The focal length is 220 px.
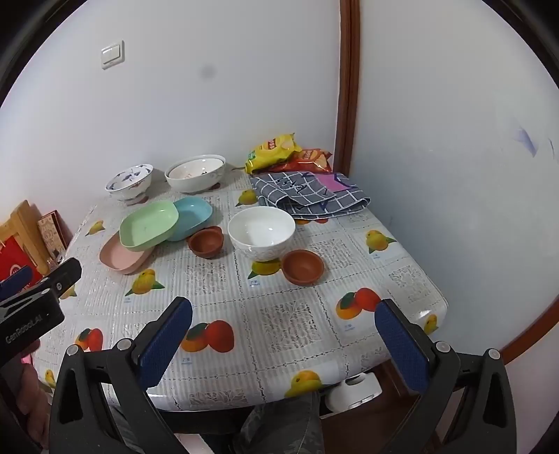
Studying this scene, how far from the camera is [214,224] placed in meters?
0.485

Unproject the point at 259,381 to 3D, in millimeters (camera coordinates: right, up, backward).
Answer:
(-33, -190, -239)

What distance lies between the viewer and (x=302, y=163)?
0.636 m

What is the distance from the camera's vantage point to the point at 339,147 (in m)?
0.777

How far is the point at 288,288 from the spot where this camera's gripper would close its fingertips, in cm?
23.4

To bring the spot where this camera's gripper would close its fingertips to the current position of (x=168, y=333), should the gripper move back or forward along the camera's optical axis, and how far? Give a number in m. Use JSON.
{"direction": "back", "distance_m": 0.054}

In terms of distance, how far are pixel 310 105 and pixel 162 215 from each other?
0.616 m

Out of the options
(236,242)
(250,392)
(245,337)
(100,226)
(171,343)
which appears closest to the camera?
(171,343)

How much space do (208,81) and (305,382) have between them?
31.65 inches

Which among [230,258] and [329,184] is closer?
[230,258]

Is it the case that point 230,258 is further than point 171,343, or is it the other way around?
point 230,258

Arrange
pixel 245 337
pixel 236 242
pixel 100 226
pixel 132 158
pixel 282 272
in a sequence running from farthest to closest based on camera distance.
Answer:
pixel 132 158 > pixel 100 226 > pixel 282 272 > pixel 236 242 > pixel 245 337

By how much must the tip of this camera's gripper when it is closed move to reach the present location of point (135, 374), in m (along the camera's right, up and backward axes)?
(-0.051, -0.010, 0.081)

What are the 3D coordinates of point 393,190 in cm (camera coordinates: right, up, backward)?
(33.8, 14.8, -59.6)

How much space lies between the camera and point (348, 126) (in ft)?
2.320

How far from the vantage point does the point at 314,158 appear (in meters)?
0.633

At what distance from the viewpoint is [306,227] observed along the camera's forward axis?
0.480m

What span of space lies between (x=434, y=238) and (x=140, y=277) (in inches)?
27.34

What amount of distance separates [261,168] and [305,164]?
141 millimetres

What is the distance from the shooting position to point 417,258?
1.759 ft

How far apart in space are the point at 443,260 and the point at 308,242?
36.1cm

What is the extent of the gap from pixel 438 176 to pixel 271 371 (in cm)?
53.9

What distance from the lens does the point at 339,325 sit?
30.5 centimetres

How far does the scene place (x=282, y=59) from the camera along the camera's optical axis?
21.14 inches

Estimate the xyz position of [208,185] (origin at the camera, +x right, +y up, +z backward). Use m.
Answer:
(-0.218, 0.152, -0.578)

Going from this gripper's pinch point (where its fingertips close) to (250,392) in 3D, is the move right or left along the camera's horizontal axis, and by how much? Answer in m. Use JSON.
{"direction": "left", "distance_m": 0.045}

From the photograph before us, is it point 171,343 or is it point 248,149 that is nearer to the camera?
point 171,343
